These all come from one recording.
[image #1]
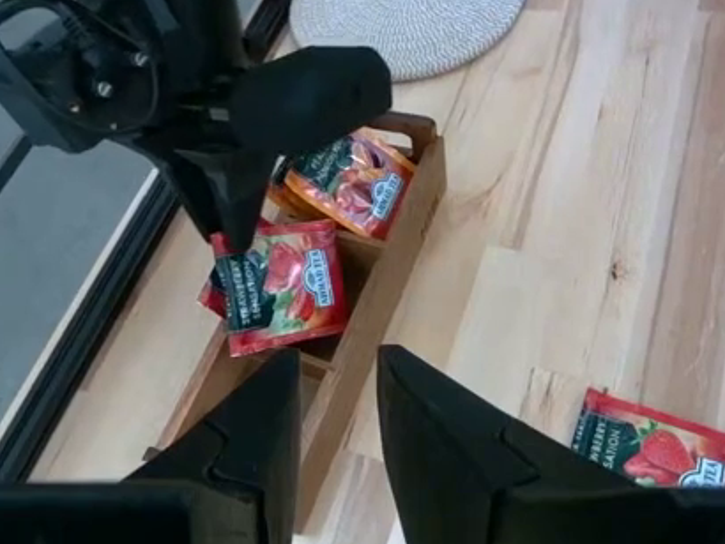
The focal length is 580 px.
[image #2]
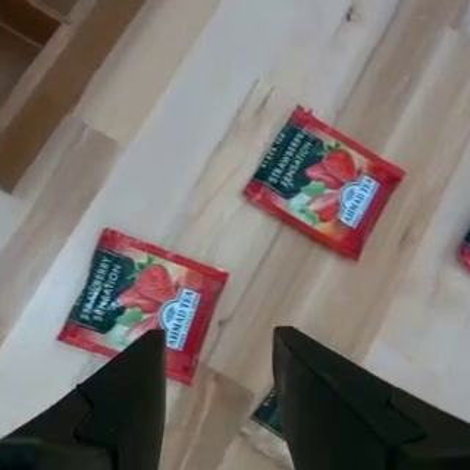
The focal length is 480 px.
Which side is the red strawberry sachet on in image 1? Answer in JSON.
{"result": "right"}
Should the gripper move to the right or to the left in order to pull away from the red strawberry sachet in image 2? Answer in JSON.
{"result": "right"}
